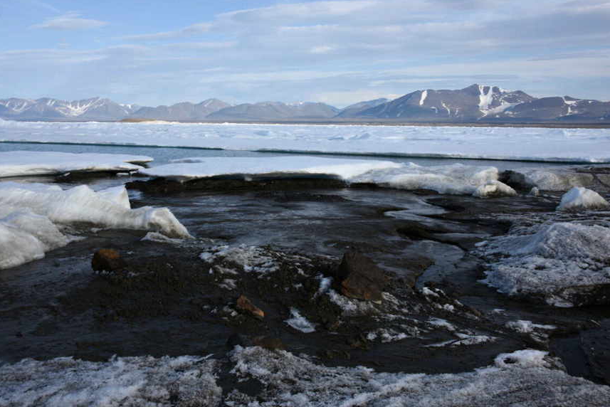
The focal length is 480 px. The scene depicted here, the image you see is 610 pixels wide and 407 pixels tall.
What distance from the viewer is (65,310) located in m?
3.95

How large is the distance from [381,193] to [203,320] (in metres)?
8.00

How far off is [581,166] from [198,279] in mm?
14752

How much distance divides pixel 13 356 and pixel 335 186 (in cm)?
958

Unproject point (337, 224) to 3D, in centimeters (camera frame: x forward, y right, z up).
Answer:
(760, 52, -33)

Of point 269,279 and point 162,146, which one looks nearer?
point 269,279

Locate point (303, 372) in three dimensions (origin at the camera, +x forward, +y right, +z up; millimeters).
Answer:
(3026, -9, -1065)

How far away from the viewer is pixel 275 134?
32.0 metres

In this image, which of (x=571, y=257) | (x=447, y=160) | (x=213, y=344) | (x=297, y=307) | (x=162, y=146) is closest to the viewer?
(x=213, y=344)

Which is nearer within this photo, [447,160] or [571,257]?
[571,257]

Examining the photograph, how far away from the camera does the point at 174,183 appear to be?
11.7 metres

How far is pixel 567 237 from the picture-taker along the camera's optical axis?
5.60 meters

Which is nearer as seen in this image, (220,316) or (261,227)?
(220,316)

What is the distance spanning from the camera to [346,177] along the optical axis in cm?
1231

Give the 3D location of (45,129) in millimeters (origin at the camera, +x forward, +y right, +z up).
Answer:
(43303, -23363, 6625)

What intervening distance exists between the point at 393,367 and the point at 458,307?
1359 millimetres

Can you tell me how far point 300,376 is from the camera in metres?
2.97

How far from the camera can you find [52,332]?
358cm

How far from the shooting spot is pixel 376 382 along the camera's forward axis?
2.91 metres

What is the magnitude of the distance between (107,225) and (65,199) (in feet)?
2.42

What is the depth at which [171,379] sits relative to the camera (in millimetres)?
2896

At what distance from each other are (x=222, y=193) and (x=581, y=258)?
779 cm

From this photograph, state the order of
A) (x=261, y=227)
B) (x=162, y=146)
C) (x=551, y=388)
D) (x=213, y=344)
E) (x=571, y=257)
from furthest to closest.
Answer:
(x=162, y=146) → (x=261, y=227) → (x=571, y=257) → (x=213, y=344) → (x=551, y=388)
